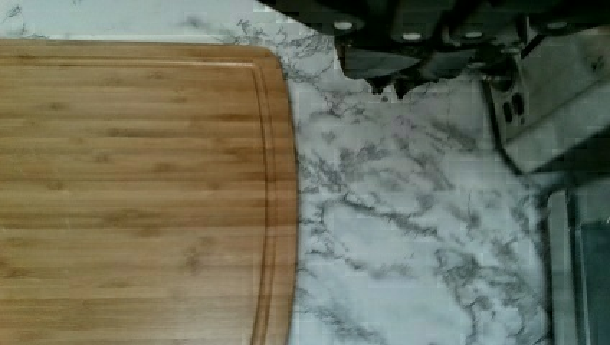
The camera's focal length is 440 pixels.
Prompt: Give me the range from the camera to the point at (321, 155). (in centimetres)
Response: 39.0 centimetres

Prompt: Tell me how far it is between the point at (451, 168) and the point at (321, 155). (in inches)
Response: 4.6 inches

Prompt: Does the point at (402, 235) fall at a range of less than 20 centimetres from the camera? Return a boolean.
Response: false

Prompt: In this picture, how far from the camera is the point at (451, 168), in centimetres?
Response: 39.7 centimetres

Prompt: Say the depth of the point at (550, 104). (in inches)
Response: 12.4 inches

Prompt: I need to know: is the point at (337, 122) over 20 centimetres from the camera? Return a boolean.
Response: true

